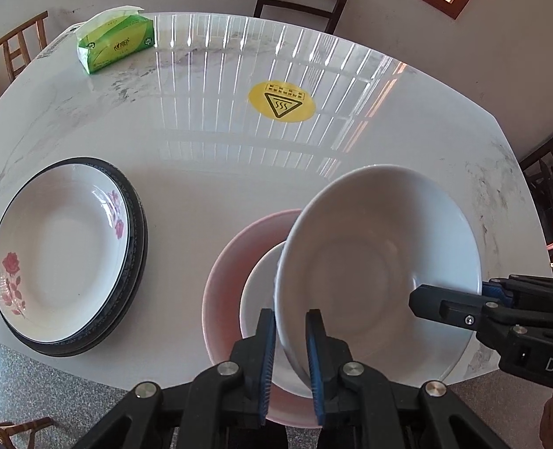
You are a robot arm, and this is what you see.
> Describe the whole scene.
A white table with grey marbling holds several dishes, including a floral one on the left and a pink one near the middle with white dishware above it. A green and white soft pack sits near the far left edge, and a yellow warning sticker is stuck to the tabletop. Black grippers reach in from the bottom and right, and parts of wooden chairs show around the table.
> Please report the distance between the lens and the pink bowl at x=233, y=275.
~166 millimeters
> From this vantage point, how far off is the yellow warning sticker at x=282, y=102?
~361 millimeters
> Measure how far the smaller white bowl at x=259, y=293 and the yellow warning sticker at x=282, y=102 are from each other.
~296 millimeters
> what is distance of the smaller white bowl at x=259, y=293 to the camera
~162 millimeters
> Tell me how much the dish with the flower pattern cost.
I can't tell what the floral dish cost from this photo.
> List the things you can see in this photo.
I can see a table with white, pink and floral dishes, a green tissue pack, a yellow warning sticker, parts of chairs, and black robot grippers.
